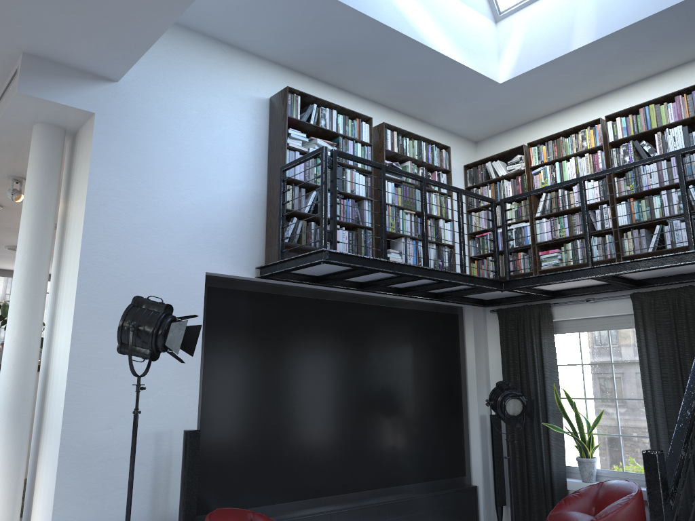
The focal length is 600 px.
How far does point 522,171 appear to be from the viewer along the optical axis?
6.72m

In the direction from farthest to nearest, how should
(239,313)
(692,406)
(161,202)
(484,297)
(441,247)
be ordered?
(484,297) > (441,247) > (239,313) > (161,202) > (692,406)

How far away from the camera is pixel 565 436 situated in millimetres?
6280

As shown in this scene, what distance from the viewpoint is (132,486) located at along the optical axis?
3.61 m

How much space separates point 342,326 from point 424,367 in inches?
47.1

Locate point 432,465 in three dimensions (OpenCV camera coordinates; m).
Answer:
(0.89, 2.39, 6.25)

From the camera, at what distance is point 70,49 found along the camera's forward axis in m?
4.24

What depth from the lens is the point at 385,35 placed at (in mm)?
5307

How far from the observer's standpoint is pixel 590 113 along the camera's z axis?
255 inches

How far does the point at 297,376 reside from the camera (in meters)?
5.38

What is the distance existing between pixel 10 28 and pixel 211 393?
300 centimetres

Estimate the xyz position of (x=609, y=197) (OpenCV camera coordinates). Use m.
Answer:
(2.55, -0.38, 5.86)

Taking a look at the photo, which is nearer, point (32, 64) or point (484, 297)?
point (32, 64)

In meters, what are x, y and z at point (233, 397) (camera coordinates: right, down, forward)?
(-0.94, 1.33, 4.94)

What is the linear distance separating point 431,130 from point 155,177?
3.55m

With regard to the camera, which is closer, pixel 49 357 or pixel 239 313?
pixel 49 357

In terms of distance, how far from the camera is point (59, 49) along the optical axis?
4237mm

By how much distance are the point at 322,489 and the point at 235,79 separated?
374 cm

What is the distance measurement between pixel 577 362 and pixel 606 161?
6.88 ft

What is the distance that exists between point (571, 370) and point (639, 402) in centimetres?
74

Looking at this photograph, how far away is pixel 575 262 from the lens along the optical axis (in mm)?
6056

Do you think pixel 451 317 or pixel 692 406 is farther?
pixel 451 317

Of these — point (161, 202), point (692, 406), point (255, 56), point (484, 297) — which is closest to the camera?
point (692, 406)
